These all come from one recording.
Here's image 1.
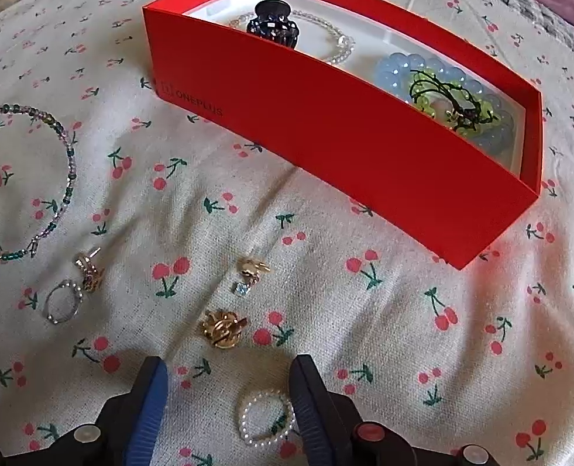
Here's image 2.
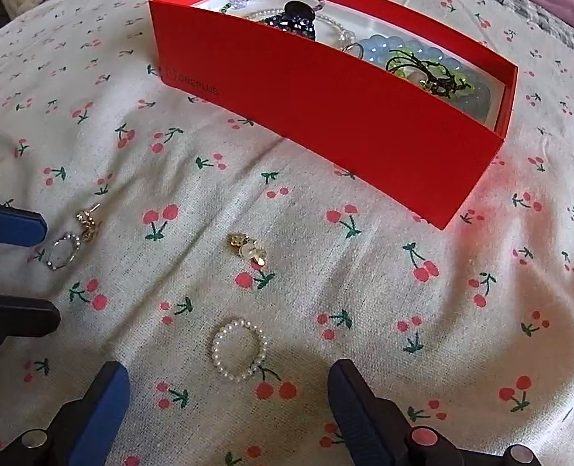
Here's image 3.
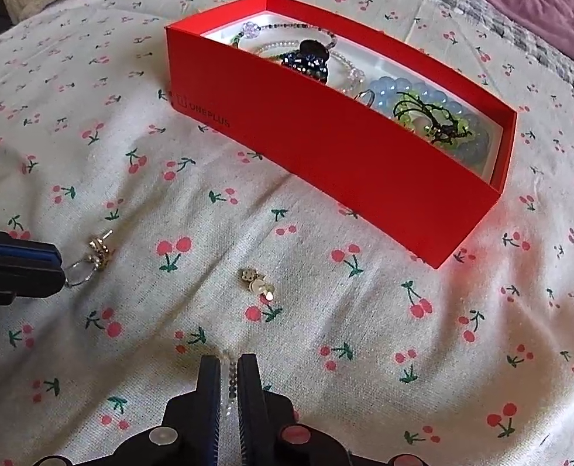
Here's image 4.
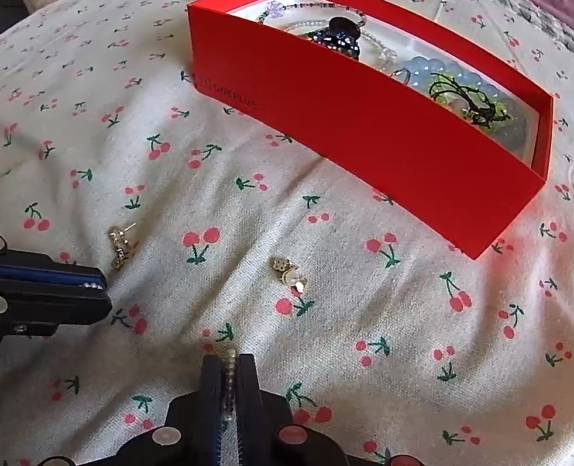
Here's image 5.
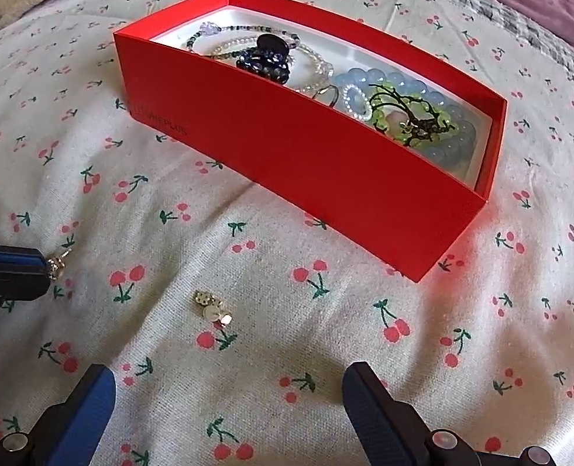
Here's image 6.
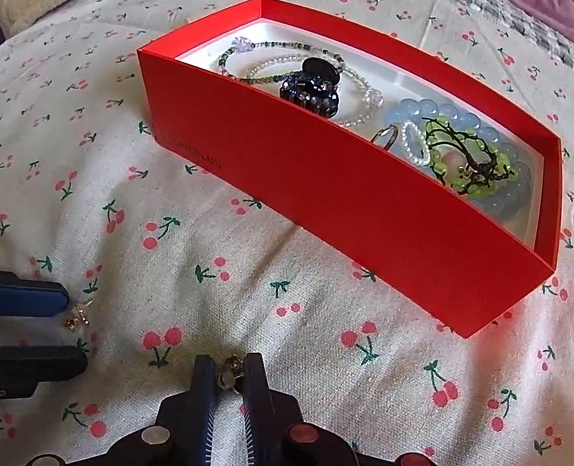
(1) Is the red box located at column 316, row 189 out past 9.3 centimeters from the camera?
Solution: yep
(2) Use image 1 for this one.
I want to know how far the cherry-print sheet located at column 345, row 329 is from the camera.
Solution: about 12.6 centimeters
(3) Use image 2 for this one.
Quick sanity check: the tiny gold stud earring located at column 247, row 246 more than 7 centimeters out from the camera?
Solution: yep
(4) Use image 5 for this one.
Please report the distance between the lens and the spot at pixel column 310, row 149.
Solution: about 13.5 centimeters
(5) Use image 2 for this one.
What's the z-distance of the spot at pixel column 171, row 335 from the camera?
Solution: about 11.7 centimeters
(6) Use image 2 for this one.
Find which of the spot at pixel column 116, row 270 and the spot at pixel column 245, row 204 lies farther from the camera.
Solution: the spot at pixel column 245, row 204
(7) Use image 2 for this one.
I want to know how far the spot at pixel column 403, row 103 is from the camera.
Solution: about 12.4 centimeters
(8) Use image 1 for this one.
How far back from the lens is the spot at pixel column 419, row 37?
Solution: about 16.5 centimeters
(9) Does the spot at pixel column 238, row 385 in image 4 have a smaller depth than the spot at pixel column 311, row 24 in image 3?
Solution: yep
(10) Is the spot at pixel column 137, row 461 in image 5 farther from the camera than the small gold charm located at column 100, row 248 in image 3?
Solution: nope
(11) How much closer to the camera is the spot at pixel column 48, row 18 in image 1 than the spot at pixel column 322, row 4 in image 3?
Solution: 7.7 centimeters
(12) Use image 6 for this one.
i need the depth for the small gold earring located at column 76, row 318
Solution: about 12.2 centimeters
